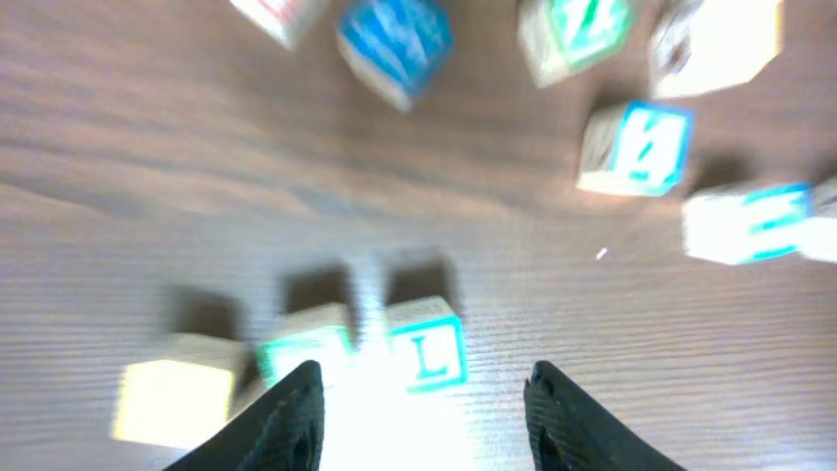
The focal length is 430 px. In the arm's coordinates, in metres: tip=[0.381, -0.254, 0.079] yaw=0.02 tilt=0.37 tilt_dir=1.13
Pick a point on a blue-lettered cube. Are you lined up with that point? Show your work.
Blue-lettered cube: pixel (425, 335)
Going straight down, the gripper lands at: (385, 293)
Error right in the picture ≈ 0.012 m
Error up in the picture ≈ -0.008 m
Picture right, in the arm's axes = (cos(yaw), sin(yaw)) = (cos(0.02), sin(0.02)) = (1.000, 0.020)
Picture up, in the arm's axes = (-sin(yaw), cos(yaw)) = (-0.020, 1.000)
Move = error right × picture right + error up × picture up = 0.012 × (1.000, 0.020) + (-0.008) × (-0.020, 1.000) = (0.012, -0.008) m
New position = tip + move = (0.381, -0.254) + (0.012, -0.008) = (0.393, -0.262) m
Length of the move = √(0.012² + (-0.008)²) = 0.014 m
Lined up (within 0.02 m)? 0.014 < 0.02, so yes
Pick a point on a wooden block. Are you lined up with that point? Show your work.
Wooden block: pixel (716, 39)
Going straight down, the gripper lands at: (385, 293)
Error right in the picture ≈ 0.124 m
Error up in the picture ≈ 0.100 m
Picture right, in the arm's axes = (cos(yaw), sin(yaw)) = (cos(0.02), sin(0.02)) = (1.000, 0.020)
Picture up, in the arm's axes = (-sin(yaw), cos(yaw)) = (-0.020, 1.000)
Move = error right × picture right + error up × picture up = 0.124 × (1.000, 0.020) + 0.100 × (-0.020, 1.000) = (0.122, 0.102) m
New position = tip + move = (0.381, -0.254) + (0.122, 0.102) = (0.503, -0.152) m
Length of the move = √(0.122² + 0.102²) = 0.159 m
Lined up (within 0.02 m)? 0.159 ≥ 0.02, so no
